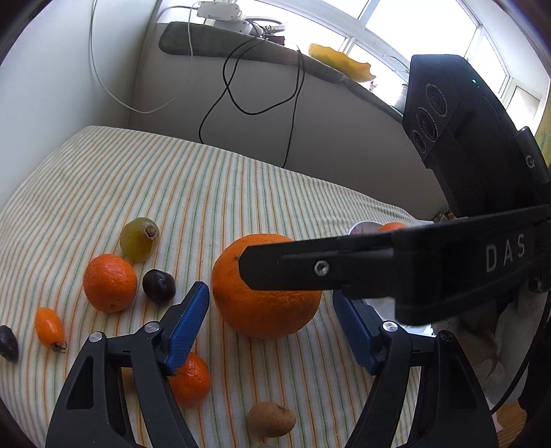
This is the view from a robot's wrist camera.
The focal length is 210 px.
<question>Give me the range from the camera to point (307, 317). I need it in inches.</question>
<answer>4.6</answer>
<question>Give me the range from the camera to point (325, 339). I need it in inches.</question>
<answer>6.1</answer>
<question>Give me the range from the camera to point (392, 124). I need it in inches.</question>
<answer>18.3</answer>
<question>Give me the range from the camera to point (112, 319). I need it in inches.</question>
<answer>4.0</answer>
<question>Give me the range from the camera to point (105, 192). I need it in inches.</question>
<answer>6.5</answer>
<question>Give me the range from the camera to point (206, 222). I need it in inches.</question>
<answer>7.6</answer>
